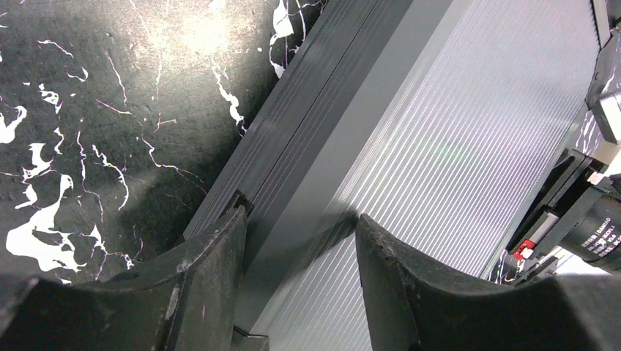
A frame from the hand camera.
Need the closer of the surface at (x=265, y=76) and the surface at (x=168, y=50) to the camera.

surface at (x=168, y=50)

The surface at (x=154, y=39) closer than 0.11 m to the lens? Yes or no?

No

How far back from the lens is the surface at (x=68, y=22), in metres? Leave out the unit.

0.147

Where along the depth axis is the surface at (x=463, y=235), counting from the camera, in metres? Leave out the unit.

0.205

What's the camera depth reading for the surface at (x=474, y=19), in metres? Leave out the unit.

0.148

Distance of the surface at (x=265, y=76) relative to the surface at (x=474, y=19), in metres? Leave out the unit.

0.120

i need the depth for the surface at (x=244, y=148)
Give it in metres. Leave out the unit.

0.193

